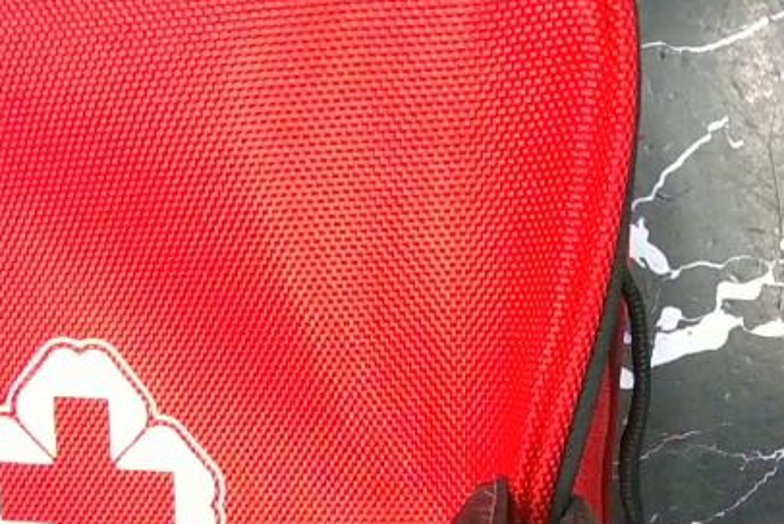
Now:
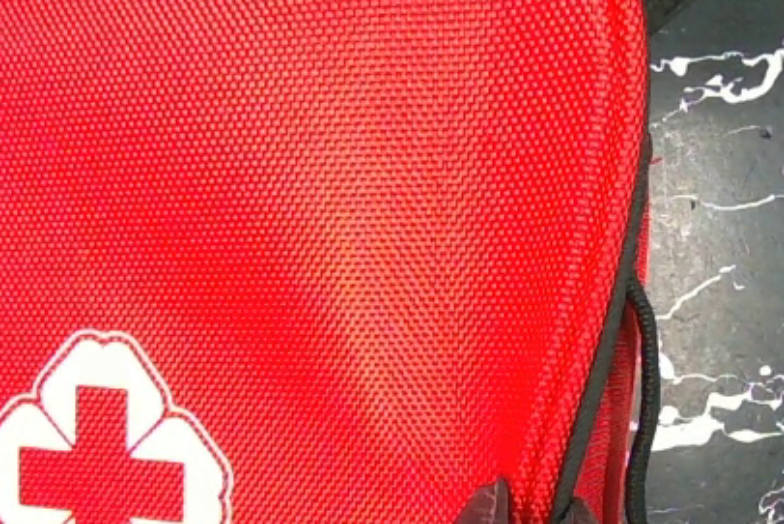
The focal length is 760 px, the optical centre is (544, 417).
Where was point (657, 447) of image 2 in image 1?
[661, 362]
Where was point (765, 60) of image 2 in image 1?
out of view
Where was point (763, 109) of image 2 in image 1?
out of view
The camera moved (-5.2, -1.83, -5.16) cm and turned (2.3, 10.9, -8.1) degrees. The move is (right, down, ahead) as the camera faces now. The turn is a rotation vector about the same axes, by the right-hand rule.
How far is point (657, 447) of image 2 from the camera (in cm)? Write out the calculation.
In image 1: (661, 362)
Lens distortion: small
Without the rotation = (661, 362) rotated by (-2.3, -10.9, 8.1) degrees = (520, 400)
Shift in x = 520 − 657 = -137 px
Pixels from centre = 520 − 544 = -24 px
Depth = (focal length × move right − pixels from centre × move ahead) ÷ shift = (760 × (-5.2) − (-24) × (-5.16)) ÷ (-137) = (-3952 − 123.84) ÷ (-137) = -4075.84 ÷ (-137) = 29.8 cm
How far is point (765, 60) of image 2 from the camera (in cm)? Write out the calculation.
In image 1: out of view, so can't triangulate
Depth by eye ≈ 29.5 cm
